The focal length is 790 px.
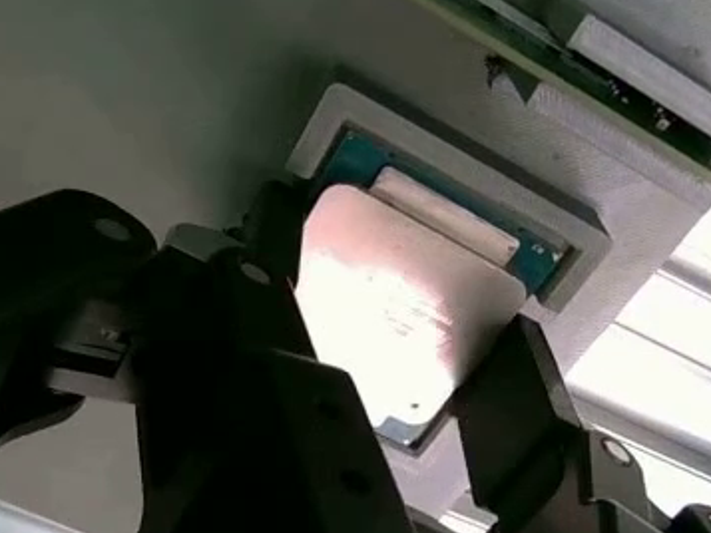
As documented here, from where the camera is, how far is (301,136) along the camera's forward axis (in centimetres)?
13.5

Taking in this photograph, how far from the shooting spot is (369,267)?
0.14m

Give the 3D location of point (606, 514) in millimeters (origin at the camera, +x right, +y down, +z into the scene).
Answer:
(32, 31, 98)

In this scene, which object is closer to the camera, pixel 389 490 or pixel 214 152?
pixel 389 490

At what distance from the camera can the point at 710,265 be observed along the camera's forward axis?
0.541 feet

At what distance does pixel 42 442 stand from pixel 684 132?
0.15 m

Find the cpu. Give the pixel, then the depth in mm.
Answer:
(401, 311), 148 mm

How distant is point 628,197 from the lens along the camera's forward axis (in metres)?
0.15

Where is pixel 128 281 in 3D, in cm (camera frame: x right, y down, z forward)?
(-3.0, 0.2, 10.3)

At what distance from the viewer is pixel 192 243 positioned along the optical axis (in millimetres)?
121

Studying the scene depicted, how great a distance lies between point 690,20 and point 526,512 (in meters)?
0.09

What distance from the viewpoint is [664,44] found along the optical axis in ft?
0.45

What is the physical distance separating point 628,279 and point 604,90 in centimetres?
5.1

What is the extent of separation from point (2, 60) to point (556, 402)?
0.371 ft

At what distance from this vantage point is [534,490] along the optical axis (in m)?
0.12

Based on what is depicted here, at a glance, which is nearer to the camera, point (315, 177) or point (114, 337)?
point (114, 337)

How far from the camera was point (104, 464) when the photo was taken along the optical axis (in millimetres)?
185

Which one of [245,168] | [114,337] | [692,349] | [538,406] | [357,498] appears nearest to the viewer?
[357,498]
